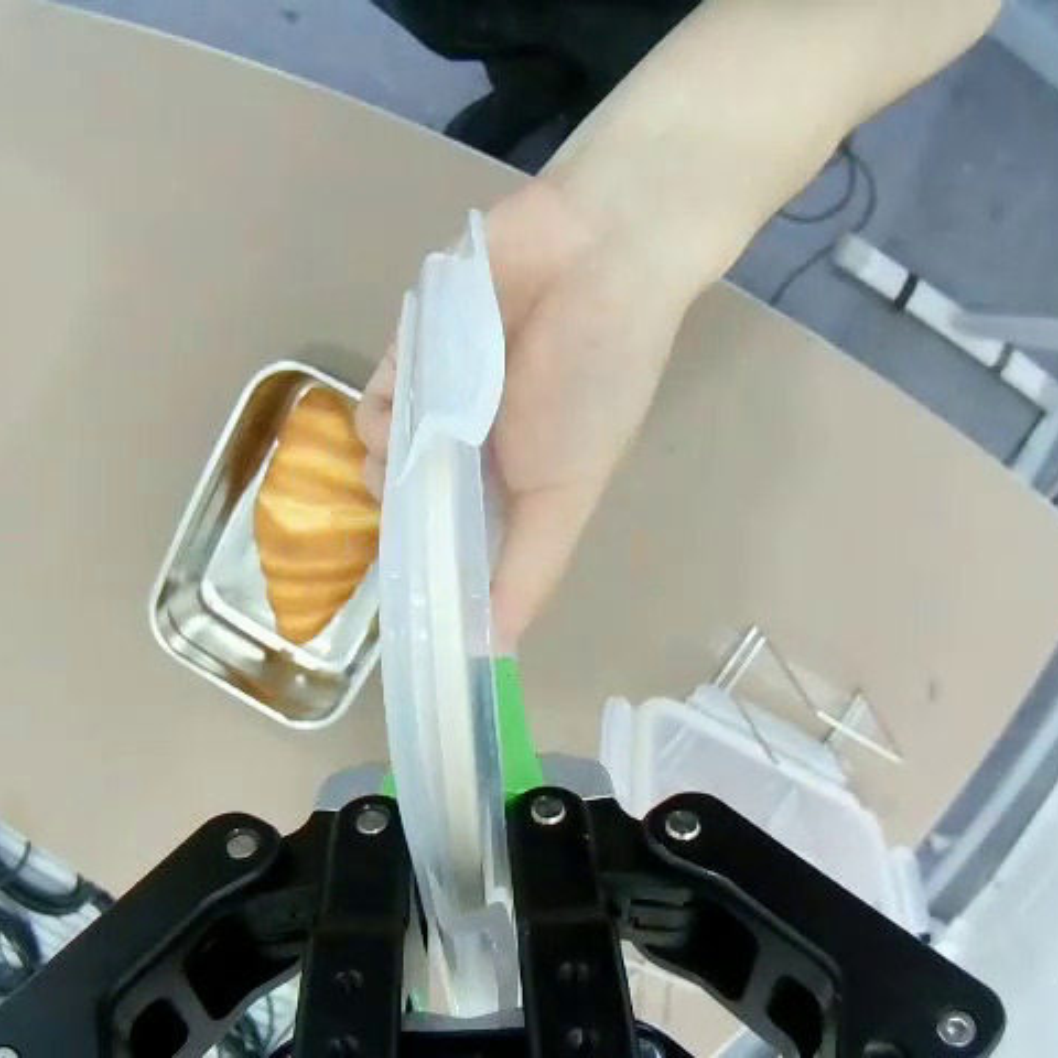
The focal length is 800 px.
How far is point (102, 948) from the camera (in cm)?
8.1
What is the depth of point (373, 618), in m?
0.475
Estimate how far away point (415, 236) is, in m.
0.416
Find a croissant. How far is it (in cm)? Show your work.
Location: (316, 508)
Endpoints: (291, 411), (336, 613)
Size in the image = sqrt((336 - 291)^2 + (613 - 411)^2) = 207 px
Actual size ≈ 11.6 cm
Distance = focal length * actual size / size in the image = 800 * 11.6 / 207 = 44.8 cm
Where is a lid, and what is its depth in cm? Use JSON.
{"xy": [424, 726], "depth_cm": 10.8}
